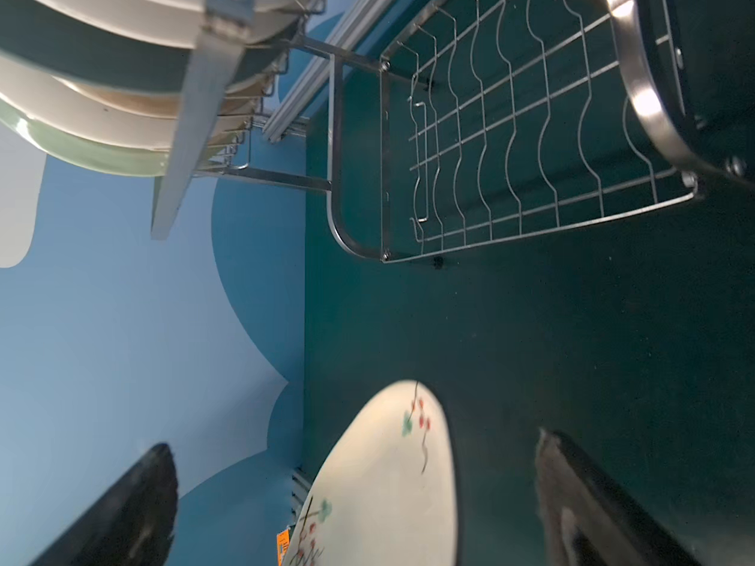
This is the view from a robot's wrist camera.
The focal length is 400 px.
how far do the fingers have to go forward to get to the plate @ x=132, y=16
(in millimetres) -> 90
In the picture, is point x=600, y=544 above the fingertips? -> no
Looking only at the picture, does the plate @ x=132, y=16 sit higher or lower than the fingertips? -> higher
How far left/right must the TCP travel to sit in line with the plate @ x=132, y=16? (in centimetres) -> 7.0 left
